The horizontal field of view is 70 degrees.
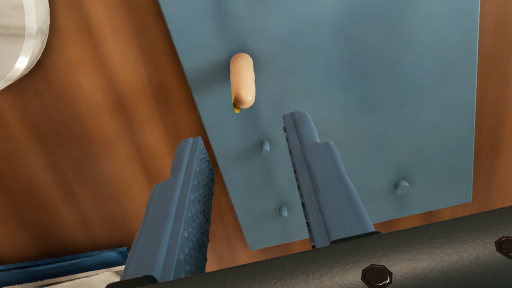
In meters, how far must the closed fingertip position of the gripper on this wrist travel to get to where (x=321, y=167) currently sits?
0.05

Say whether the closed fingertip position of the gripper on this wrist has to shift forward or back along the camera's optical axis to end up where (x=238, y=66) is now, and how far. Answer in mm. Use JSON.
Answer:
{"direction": "forward", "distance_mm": 69}

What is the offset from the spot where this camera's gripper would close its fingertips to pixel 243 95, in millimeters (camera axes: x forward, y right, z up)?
(44, -3, 27)

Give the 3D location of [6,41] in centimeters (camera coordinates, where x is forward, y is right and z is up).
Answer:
(22.0, -15.1, 6.2)

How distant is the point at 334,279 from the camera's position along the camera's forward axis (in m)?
0.06

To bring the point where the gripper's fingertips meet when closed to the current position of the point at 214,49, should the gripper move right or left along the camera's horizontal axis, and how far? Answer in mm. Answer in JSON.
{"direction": "left", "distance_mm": 24}

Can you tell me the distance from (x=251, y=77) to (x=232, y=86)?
1.4cm

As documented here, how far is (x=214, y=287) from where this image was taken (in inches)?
2.49

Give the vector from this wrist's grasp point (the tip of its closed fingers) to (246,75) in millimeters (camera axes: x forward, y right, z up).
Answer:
(59, -2, 40)

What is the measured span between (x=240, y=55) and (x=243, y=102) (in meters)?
0.06

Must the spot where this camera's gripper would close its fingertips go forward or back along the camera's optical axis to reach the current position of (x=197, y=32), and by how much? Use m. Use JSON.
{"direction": "forward", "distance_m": 0.084}

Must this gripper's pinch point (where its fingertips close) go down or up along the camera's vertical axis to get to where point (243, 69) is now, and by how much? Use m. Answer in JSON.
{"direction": "up", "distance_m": 0.045}

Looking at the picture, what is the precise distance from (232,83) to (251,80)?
0.037ft

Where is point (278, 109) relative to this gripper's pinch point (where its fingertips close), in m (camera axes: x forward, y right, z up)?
(0.113, 0.020, 0.026)

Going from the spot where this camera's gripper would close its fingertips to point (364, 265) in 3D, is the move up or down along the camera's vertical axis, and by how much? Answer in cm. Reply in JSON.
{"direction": "down", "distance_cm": 1.9}

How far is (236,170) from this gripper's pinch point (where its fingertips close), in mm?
139

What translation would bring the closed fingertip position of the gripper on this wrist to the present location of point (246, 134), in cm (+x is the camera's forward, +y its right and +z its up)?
(12.2, -0.3, 0.8)

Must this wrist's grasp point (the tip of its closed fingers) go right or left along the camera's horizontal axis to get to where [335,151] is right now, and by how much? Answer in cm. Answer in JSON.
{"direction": "right", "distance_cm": 2.8}

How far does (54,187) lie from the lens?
30.2 centimetres

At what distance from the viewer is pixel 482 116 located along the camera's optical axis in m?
0.29
